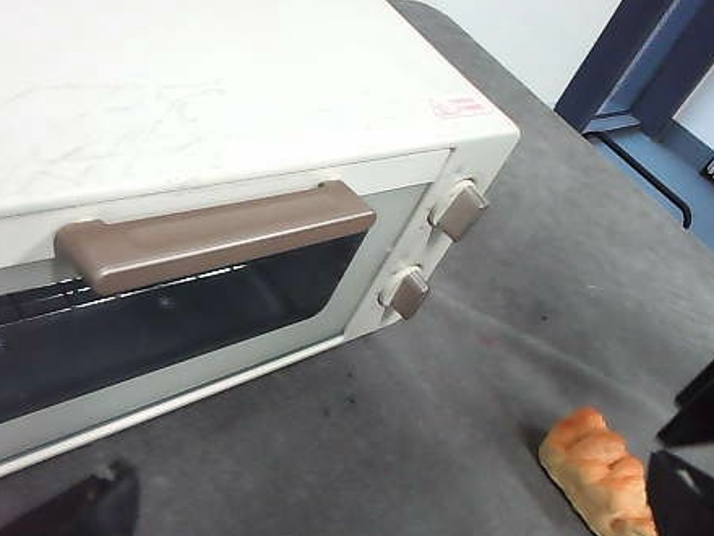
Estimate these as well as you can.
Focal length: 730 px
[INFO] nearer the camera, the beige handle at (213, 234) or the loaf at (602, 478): The beige handle
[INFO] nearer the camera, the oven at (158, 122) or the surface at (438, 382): The oven at (158, 122)
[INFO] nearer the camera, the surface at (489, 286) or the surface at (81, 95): The surface at (81, 95)
